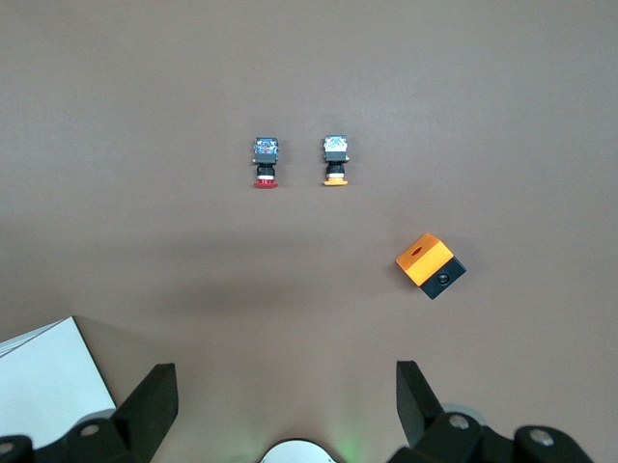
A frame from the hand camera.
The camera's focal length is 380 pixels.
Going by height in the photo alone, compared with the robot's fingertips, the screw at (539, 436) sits lower.
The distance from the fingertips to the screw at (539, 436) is 0.098 meters.
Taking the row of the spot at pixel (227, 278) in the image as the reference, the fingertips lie below it.
